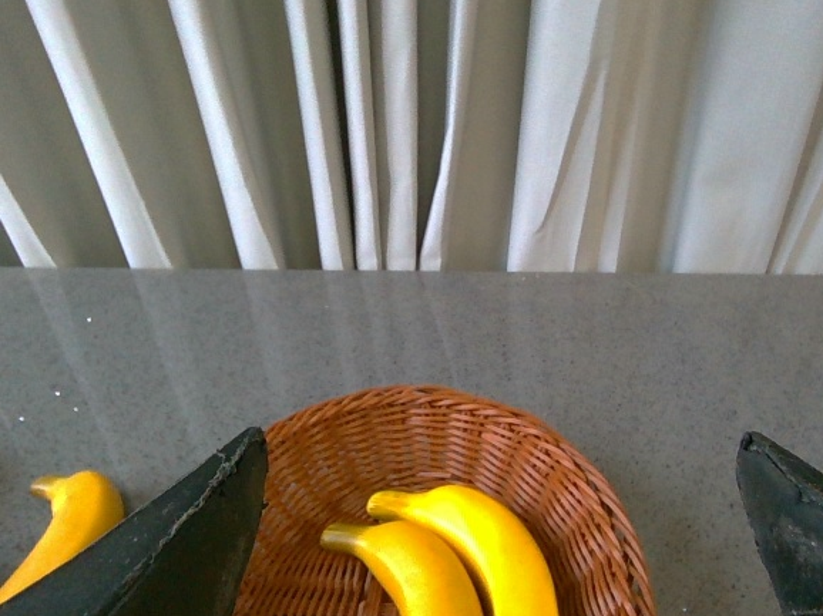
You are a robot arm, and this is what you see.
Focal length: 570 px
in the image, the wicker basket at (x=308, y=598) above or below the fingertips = Below.
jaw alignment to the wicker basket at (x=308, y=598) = 9 cm to the left and 22 cm down.
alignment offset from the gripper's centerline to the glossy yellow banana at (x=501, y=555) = 1 cm to the right and 17 cm down.
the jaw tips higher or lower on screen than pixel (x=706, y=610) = Higher.
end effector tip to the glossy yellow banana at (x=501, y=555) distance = 21 cm.
